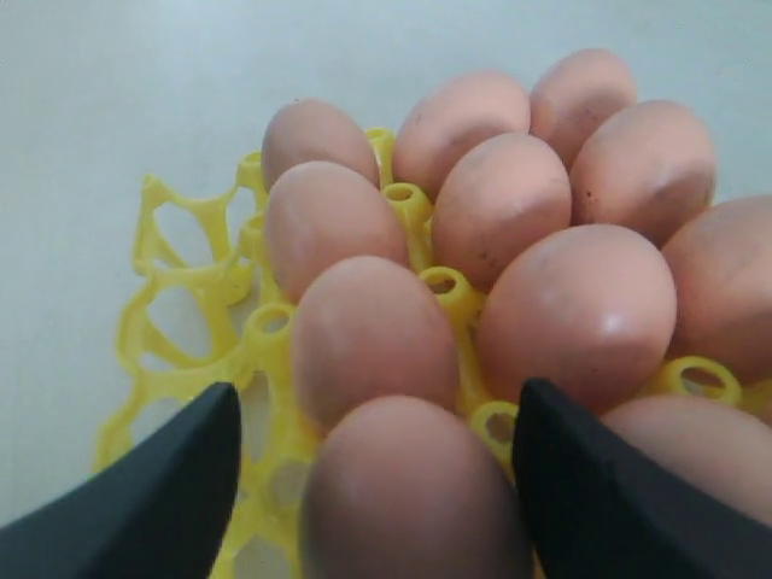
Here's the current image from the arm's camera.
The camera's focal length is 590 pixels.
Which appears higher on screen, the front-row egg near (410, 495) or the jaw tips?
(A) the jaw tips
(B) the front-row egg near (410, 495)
(A)
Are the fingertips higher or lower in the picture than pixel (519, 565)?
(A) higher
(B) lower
(A)
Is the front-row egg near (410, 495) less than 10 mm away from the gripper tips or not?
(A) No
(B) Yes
(A)
